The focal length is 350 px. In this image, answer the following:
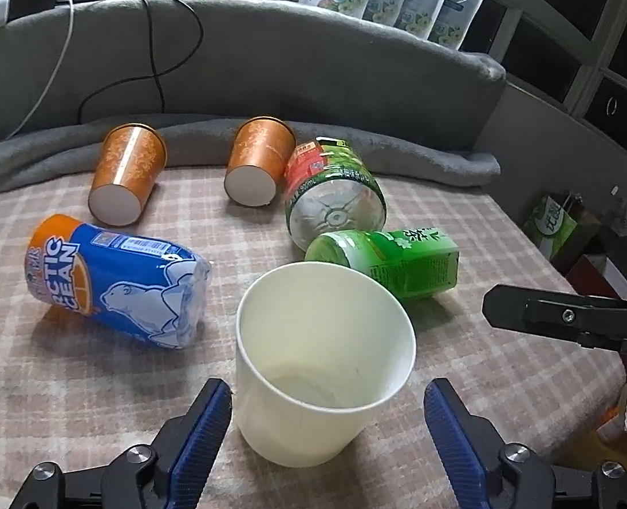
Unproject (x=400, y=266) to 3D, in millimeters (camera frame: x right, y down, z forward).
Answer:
(60, 8, 239)

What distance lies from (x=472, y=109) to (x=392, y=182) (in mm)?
196

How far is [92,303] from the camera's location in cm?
17.8

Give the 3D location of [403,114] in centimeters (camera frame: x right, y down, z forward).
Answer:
(12.5, -20.1, 46.3)

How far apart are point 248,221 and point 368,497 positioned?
0.827 feet

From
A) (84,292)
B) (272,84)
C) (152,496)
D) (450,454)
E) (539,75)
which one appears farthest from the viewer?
(539,75)

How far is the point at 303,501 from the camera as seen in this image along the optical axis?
0.154 metres

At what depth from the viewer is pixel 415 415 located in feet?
0.684

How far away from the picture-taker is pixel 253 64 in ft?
1.183

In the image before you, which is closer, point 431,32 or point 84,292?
point 84,292

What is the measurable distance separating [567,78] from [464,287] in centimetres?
181.7

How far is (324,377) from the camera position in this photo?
19.3cm

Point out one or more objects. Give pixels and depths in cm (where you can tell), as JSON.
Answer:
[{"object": "clear green-labelled bottle", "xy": [335, 193]}, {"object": "grey cushion", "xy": [221, 61], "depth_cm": 34.6}, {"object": "blue bottle", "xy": [118, 284], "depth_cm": 17.4}, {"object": "white paper cup", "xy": [318, 358], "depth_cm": 18.9}, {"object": "green bottle", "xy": [387, 261], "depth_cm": 23.2}]

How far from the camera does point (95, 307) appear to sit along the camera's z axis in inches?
7.04

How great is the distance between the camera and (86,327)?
0.202 metres

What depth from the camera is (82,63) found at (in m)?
0.285

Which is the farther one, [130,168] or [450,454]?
[130,168]

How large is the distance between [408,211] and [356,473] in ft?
1.001
